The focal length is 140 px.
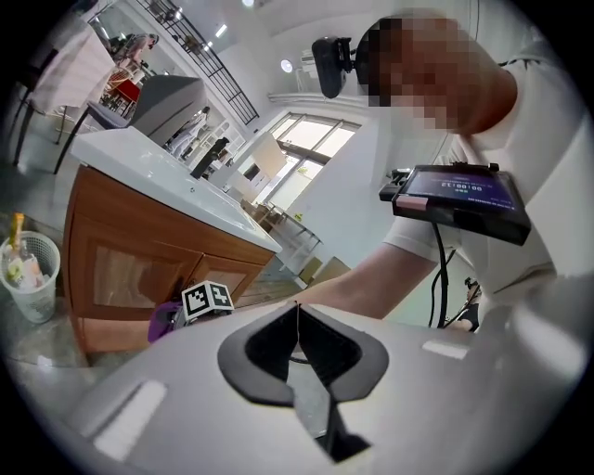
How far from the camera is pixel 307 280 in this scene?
261.3cm

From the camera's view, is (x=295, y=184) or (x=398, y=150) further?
(x=295, y=184)

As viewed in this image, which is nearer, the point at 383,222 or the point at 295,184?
the point at 383,222

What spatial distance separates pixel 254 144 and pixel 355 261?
3.266m

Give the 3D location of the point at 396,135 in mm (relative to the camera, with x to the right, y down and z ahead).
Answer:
(1485, -1469, 1547)

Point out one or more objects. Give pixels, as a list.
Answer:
- cabinet [139,270]

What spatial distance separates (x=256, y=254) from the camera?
1.594 feet

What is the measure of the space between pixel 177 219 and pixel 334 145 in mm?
4692

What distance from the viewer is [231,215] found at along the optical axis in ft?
1.896

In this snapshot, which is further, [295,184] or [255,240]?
[295,184]

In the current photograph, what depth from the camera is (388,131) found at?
1474mm

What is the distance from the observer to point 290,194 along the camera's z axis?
376.8cm

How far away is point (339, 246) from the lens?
2.658 m

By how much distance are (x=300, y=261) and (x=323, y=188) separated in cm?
174.1

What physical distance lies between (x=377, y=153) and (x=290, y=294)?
8.669ft

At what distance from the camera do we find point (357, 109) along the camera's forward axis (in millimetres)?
3342

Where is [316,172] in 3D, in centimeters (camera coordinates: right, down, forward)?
(55.3, -175.8, 368.5)

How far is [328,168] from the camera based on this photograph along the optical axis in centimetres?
323.6
